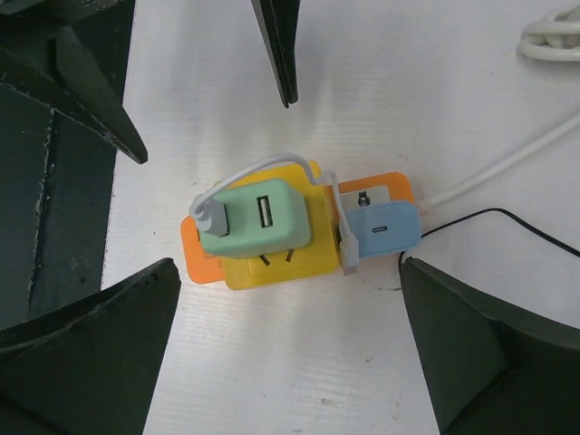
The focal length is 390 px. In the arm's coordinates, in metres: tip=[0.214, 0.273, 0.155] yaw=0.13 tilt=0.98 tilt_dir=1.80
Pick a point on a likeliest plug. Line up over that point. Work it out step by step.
Likeliest plug: pixel (268, 222)
Where the gripper would land: (305, 265)
Offset right in the image: about -0.009 m
Offset up in the image: about 0.017 m
Image right, in the arm's axes = (cos(yaw), sin(yaw)) = (cos(0.13), sin(0.13)) = (0.992, 0.130)
Image up, in the arm's axes = (-sin(yaw), cos(yaw)) = (-0.130, 0.992)
Move = offset right * image right + offset up * image up = -0.009 * (0.992, 0.130) + 0.017 * (-0.130, 0.992) = (-0.011, 0.016) m
Target = tip + move = (0.214, 0.273) + (-0.011, 0.016) = (0.203, 0.289) m
Distance to move = sqrt((-0.011)^2 + 0.016^2) = 0.019 m
Lined up before moving (within 0.02 m)? 0.019 < 0.02, so yes
